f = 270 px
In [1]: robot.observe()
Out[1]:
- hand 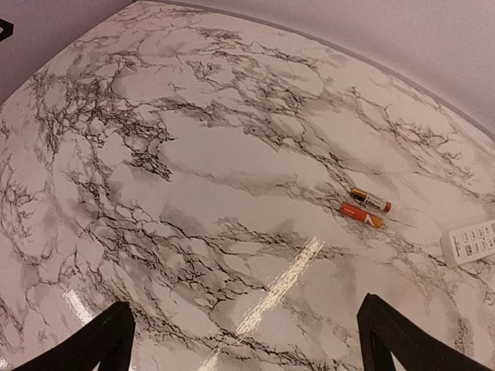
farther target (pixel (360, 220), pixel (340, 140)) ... Pixel (340, 140)
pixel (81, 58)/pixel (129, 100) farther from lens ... Pixel (81, 58)
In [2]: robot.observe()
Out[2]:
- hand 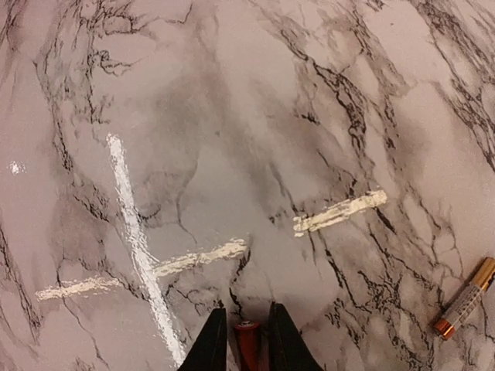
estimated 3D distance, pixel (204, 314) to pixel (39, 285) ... 9.6 cm
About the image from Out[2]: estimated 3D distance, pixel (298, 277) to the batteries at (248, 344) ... 3.4 cm
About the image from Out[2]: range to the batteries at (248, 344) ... 9.3 cm
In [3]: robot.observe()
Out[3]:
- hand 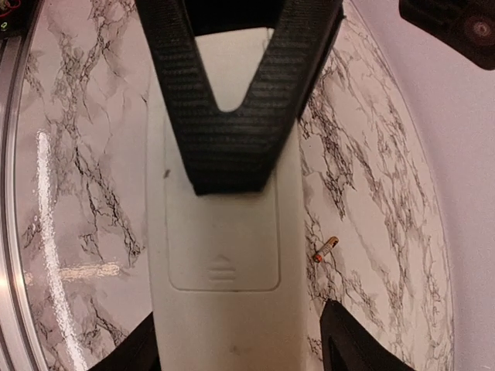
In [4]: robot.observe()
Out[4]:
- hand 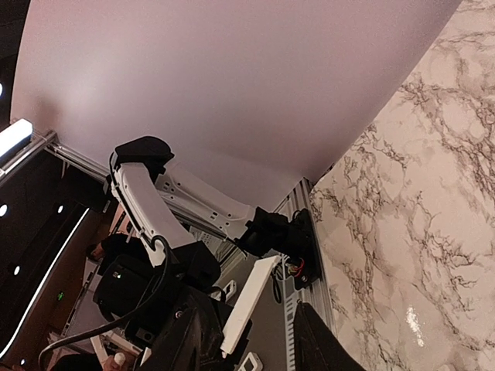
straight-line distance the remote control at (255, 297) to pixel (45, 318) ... 475.4 cm
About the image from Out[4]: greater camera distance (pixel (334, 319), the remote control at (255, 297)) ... Pixel (334, 319)
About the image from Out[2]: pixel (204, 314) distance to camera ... 9.9 cm
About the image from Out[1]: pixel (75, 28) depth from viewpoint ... 55.2 cm
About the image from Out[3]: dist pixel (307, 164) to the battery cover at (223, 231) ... 30.5 cm
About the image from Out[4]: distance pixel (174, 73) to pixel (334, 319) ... 59.7 cm
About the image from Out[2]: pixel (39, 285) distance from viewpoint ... 10.9 cm
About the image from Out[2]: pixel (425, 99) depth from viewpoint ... 10.1 cm
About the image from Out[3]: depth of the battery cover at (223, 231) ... 5.6 cm
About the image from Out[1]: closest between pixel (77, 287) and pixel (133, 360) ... Pixel (133, 360)
